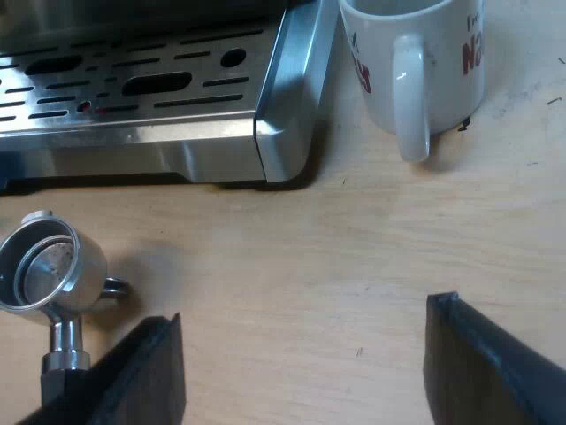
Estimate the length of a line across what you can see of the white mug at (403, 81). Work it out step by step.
Real span ≈ 7.9 cm
Edges: (360, 81), (484, 81)
Span in pixels = 484 - 360 = 124 px
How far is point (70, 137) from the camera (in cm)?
38.7
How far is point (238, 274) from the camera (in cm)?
34.7
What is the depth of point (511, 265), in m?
0.30
